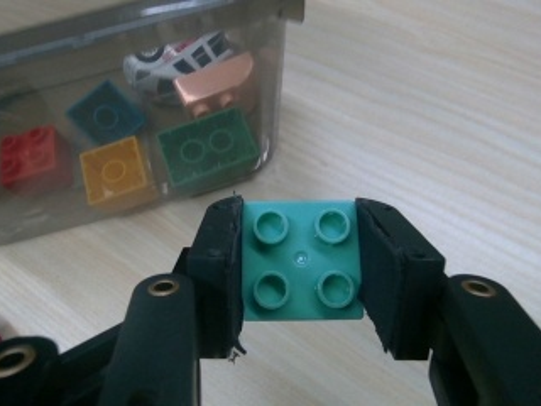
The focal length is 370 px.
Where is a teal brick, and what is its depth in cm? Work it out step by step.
Location: (300, 235)
Endpoints: (300, 202), (302, 319)
Span in the image = √((302 − 300)² + (319 − 202)²) = 117 px
Actual span ≈ 3.0 cm
Depth = focal length × actual span ÷ span in the image = 370 × 3.0 ÷ 117 = 9.5 cm
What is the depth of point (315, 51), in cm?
25.6
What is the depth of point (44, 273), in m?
0.203
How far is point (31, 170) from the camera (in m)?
0.147
